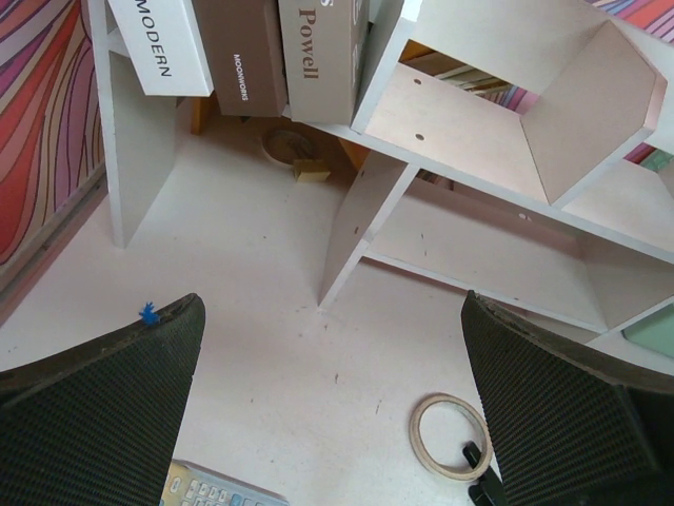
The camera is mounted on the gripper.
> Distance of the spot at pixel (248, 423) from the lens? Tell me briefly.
I'd say 40.4 cm.
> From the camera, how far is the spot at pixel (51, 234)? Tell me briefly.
51.0 cm.
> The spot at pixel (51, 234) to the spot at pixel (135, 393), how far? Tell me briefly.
That's roughly 51.7 cm.
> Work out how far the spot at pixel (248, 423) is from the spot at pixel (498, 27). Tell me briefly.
About 44.0 cm.
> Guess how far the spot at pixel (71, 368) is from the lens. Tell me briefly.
Its depth is about 8.0 cm.
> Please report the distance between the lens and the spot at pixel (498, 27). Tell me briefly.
The camera is 37.2 cm from the spot at pixel (498, 27).
